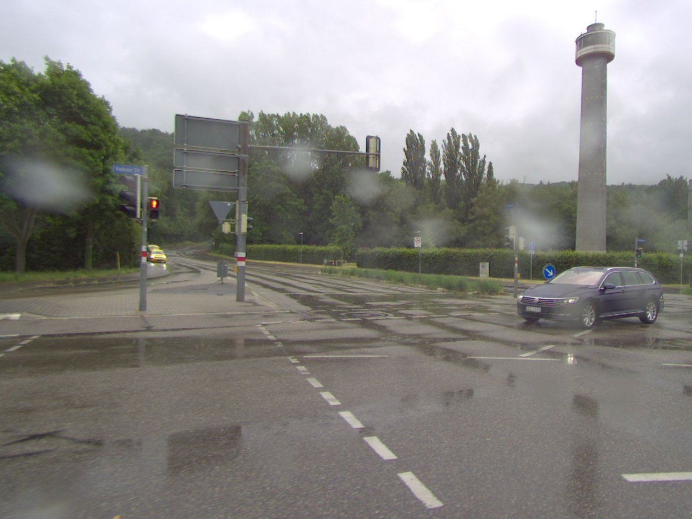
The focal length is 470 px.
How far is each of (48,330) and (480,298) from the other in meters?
19.3

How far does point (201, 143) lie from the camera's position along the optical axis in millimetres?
16531

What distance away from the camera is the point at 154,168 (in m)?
39.8

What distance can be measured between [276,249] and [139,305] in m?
65.8

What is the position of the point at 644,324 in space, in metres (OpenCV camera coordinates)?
(7.31, 1.53, 11.09)

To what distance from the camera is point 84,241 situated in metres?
36.3

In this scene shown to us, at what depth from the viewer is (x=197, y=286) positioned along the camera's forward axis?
19.0 m

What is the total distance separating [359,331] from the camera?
960 cm

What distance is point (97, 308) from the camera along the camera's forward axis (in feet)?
41.5

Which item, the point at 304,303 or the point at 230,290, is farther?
the point at 230,290

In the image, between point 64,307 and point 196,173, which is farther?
point 196,173

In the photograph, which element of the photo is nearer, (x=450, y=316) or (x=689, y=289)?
(x=450, y=316)

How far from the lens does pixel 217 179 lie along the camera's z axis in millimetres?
16760

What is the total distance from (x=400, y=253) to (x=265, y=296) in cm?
3793

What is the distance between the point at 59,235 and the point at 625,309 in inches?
1574

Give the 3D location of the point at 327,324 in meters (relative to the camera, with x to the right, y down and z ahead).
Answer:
(-0.40, 1.41, 10.78)

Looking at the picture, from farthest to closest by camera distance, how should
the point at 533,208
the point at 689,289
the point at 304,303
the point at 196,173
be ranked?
the point at 689,289, the point at 533,208, the point at 196,173, the point at 304,303

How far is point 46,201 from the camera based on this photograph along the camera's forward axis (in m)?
33.7

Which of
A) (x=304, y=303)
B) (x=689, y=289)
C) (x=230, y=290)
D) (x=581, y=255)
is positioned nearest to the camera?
(x=304, y=303)

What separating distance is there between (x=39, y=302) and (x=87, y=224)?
26.2 m

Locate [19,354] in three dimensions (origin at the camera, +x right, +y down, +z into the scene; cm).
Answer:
(-1767, 498, 2693)

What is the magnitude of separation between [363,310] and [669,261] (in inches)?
1553

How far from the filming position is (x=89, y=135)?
1032 inches
